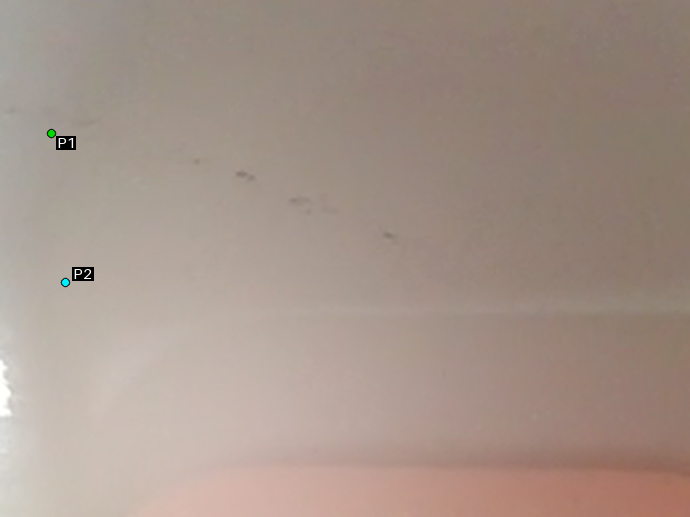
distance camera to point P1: 81 millimetres
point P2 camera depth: 87 millimetres
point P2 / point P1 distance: 13 millimetres
